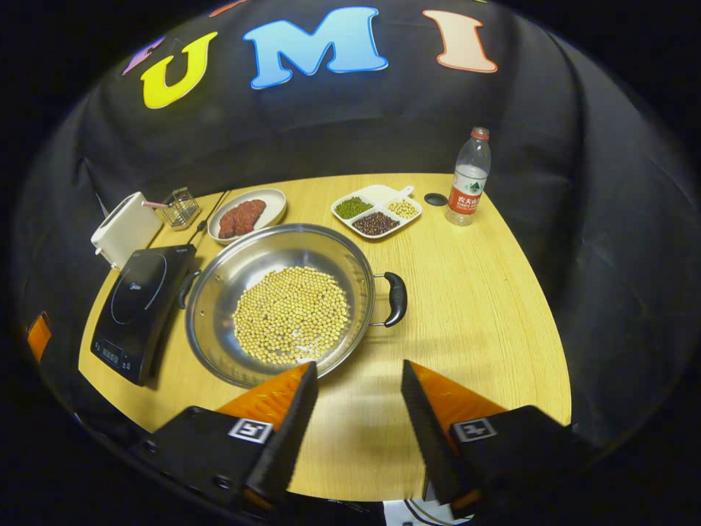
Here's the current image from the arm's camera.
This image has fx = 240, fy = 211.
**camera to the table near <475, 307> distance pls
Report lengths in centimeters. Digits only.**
29.0

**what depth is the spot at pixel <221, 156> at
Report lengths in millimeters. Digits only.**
546

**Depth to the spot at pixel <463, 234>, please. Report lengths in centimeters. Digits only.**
39.4

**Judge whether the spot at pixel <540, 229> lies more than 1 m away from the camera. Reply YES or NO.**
NO

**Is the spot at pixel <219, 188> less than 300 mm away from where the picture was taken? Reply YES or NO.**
NO

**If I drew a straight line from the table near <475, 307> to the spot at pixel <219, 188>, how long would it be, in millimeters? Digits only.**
768

